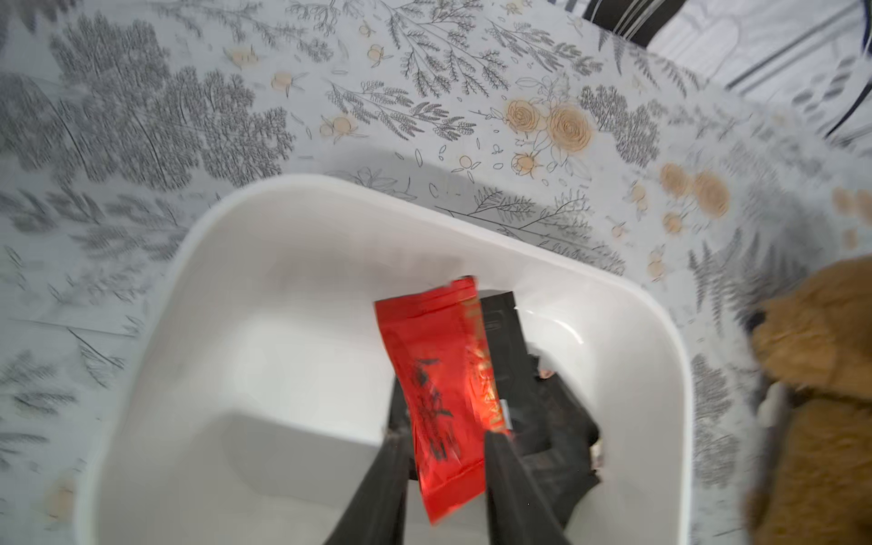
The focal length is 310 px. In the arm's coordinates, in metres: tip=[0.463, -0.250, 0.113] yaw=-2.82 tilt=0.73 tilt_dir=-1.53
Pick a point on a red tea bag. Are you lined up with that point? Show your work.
Red tea bag: at (438, 377)
Going straight down, the gripper lands at: (412, 412)
Offset right in the image ≈ 0.014 m
Offset up in the image ≈ 0.015 m
Image right, in the arm's axes = (cos(yaw), sin(yaw)) = (cos(-2.82), sin(-2.82)) = (-0.949, -0.316)
Image up, in the arm's axes = (-sin(yaw), cos(yaw)) = (0.316, -0.949)
Move = offset right × image right + offset up × image up = 0.014 × (-0.949, -0.316) + 0.015 × (0.316, -0.949) = (-0.009, -0.019) m
Target = tip + move = (0.463, -0.250) + (-0.009, -0.019) = (0.454, -0.269) m
Length of the move = √((-0.009)² + (-0.019)²) = 0.021 m
Lined up (within 0.02 m)? 0.021 ≥ 0.02, so no
